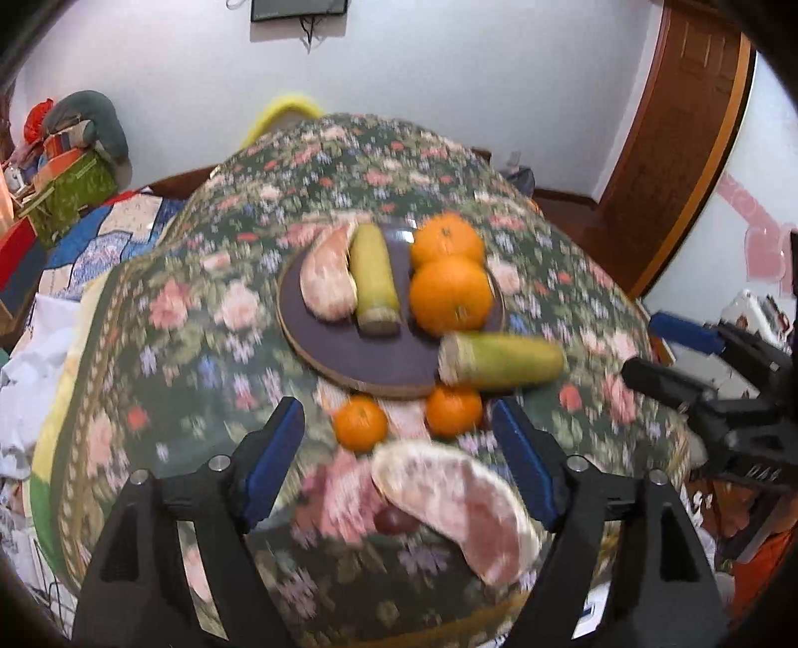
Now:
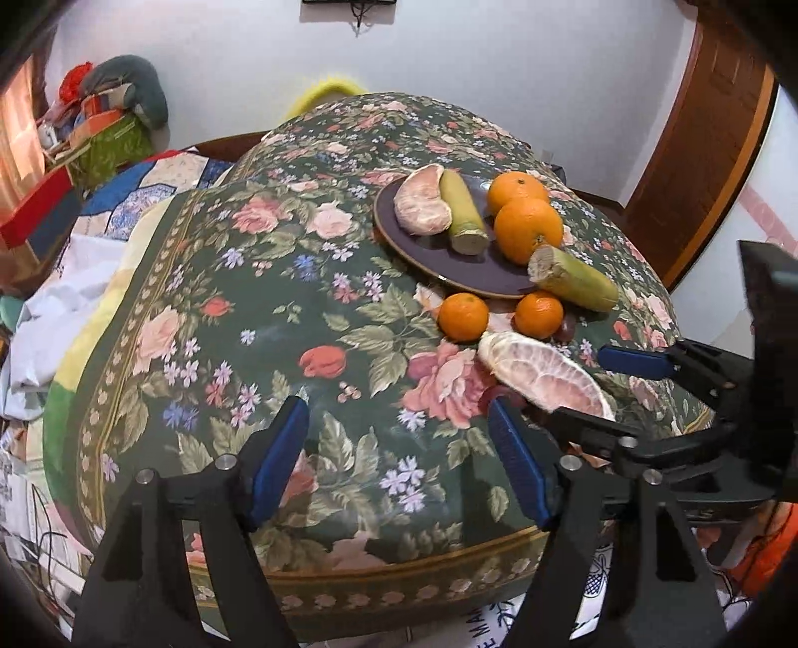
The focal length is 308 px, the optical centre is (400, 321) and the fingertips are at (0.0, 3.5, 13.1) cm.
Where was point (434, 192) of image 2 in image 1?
[342, 264]
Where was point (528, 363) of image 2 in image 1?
[424, 482]
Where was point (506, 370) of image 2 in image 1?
[398, 492]
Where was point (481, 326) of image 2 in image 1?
[377, 436]
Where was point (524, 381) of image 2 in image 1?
[418, 502]
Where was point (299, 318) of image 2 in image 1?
[202, 431]
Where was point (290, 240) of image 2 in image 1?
[198, 336]
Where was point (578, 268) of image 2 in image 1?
[497, 355]
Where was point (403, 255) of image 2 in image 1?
[300, 352]
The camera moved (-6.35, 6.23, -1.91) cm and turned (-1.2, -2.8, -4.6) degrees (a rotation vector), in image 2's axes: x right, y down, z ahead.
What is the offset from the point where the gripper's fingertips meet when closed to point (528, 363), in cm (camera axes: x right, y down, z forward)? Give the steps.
Same point in image 1: (424, 482)
Lens distortion: too large to triangulate
Depth: about 17.2 cm
Right of the camera: about 7.7 cm
Down from the camera: about 2.5 cm
From the fingertips = (right, down, depth) - fingertips = (7.7, 2.5, 17.2) - (0.0, 3.5, 13.1) = (7.7, -1.0, 4.1) cm
If I closed now, would that point be between the fingertips? no
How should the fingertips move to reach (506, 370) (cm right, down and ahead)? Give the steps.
Same point in image 1: (398, 492)
Lens distortion: too large to triangulate
Depth: about 16.9 cm
Right of the camera: about 6.2 cm
Down from the camera: about 2.8 cm
From the fingertips = (right, down, depth) - fingertips = (6.2, 2.8, 16.9) - (0.0, 3.5, 13.1) = (6.2, -0.7, 3.8) cm
If I closed now, would that point be between the fingertips? no
